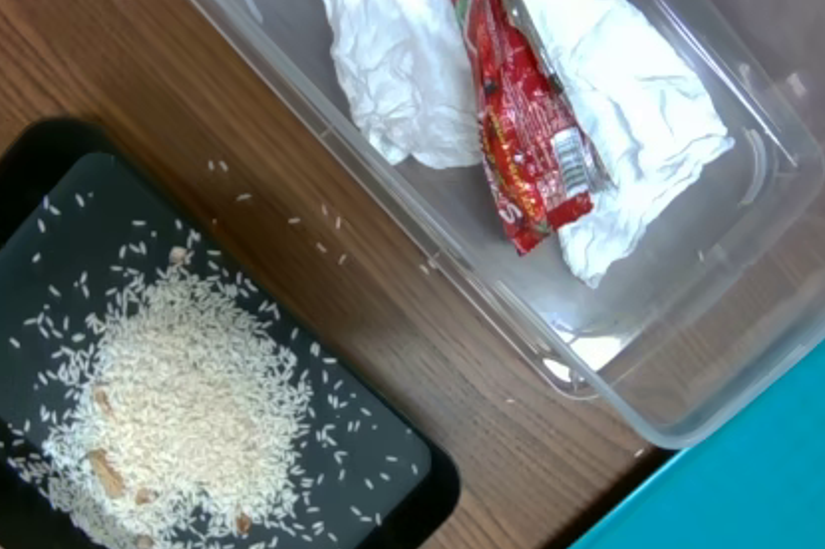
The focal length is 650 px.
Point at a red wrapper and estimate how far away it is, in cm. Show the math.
Location: (539, 164)
Edge pixels: (482, 125), (568, 108)
Size in the image = √((568 − 482)² + (125 − 108)²) = 88 px
Actual size ≈ 4.4 cm
Distance from the camera = focal length × actual size ÷ size in the image = 650 × 4.4 ÷ 88 = 32.5 cm
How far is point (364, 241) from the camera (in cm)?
34.7
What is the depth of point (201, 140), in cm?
33.4
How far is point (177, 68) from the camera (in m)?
0.329
